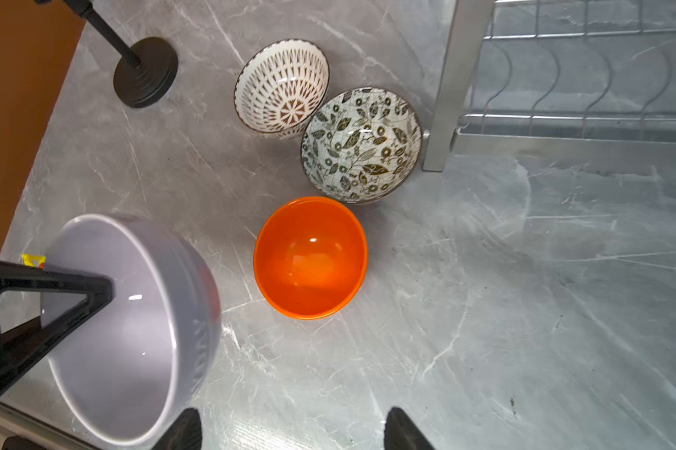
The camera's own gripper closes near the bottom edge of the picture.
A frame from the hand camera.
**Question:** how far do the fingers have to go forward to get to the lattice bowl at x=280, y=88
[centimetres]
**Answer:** 37.1

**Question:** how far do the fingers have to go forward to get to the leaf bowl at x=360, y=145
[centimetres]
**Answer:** 29.9

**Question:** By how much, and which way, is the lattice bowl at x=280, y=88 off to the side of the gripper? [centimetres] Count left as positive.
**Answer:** 1.9

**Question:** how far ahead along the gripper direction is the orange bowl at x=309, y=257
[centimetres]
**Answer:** 23.0

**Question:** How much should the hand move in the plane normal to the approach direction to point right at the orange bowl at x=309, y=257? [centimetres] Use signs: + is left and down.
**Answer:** -1.6, 6.6

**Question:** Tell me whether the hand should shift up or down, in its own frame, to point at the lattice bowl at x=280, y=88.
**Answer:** up

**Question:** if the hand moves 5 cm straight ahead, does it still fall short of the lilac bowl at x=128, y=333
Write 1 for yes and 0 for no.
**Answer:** 1

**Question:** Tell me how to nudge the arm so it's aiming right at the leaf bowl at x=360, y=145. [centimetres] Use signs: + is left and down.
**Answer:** -7.3, -3.1

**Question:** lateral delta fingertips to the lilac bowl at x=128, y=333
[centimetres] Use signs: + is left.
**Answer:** 11.5

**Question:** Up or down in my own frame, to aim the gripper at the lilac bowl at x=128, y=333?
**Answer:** down

